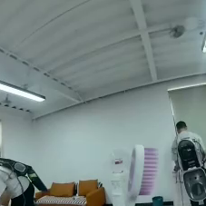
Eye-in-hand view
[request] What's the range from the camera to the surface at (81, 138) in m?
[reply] 3.31 m
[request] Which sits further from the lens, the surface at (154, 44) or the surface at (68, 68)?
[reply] the surface at (68, 68)
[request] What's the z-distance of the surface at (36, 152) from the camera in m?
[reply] 3.81 m
